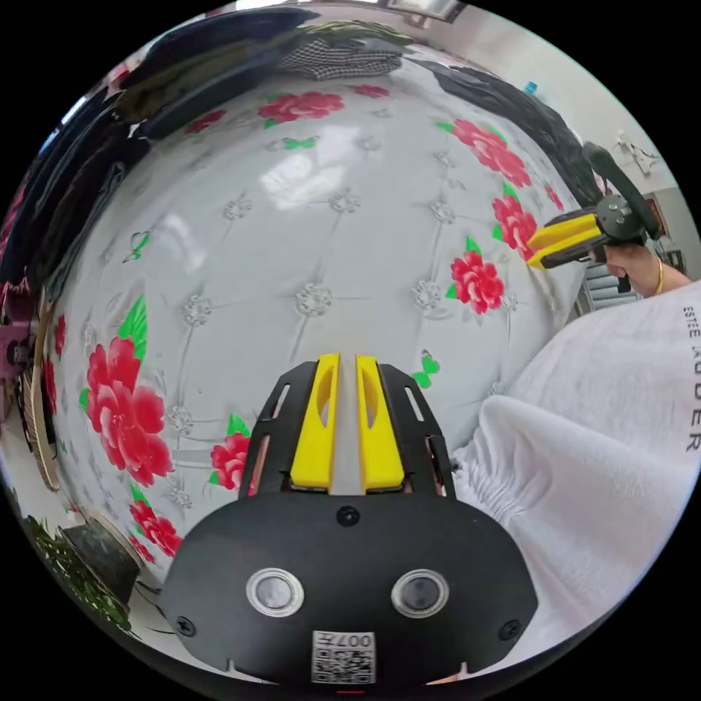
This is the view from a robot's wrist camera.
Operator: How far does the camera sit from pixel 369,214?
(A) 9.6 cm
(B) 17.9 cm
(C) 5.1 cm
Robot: (B) 17.9 cm
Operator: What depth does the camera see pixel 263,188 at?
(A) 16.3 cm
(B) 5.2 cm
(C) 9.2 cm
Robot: (A) 16.3 cm
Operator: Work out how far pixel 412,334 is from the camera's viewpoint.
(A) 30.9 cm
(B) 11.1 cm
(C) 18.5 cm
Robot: (C) 18.5 cm
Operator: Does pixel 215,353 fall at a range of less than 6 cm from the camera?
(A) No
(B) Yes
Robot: (A) No
